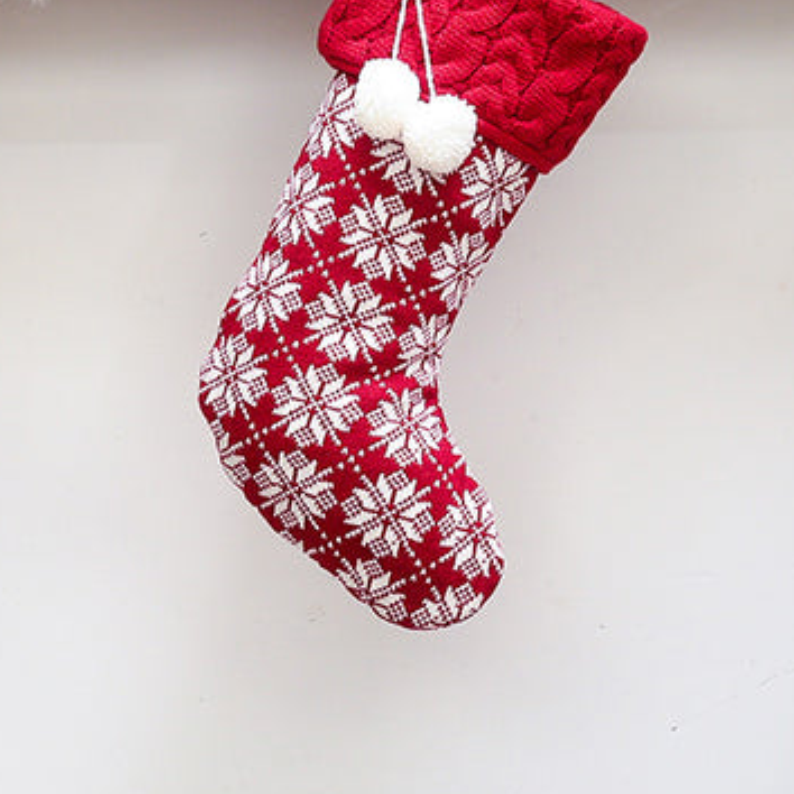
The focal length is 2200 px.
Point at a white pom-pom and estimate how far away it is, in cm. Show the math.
Position in the image: (384, 97)
Endpoints: (377, 140), (391, 59)
Size in the image = √((391 - 377)² + (140 - 59)²) = 82 px
True size ≈ 4.5 cm
Distance = focal length · true size / size in the image = 2200 · 4.5 / 82 = 120.7 cm
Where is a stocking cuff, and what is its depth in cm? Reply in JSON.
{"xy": [483, 30], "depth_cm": 122.7}
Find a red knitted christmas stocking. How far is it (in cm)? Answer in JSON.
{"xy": [402, 259], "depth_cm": 122.2}
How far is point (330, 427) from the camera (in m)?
1.207
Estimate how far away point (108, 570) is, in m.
1.367
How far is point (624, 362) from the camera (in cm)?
136.9
